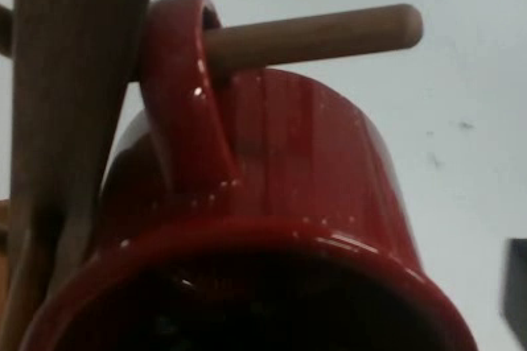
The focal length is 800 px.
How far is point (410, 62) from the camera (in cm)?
56.7
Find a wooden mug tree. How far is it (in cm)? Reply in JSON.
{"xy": [82, 12], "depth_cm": 13.8}
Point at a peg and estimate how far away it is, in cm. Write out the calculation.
Position in the image: (325, 36)
Edges: (207, 52), (423, 24)
Size in the image = sqrt((423 - 207)^2 + (52 - 24)^2) = 218 px
Physical size ≈ 4.1 cm
Distance from the camera = focal length * physical size / size in the image = 800 * 4.1 / 218 = 15.0 cm
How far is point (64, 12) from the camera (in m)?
0.139
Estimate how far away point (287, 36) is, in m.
0.149
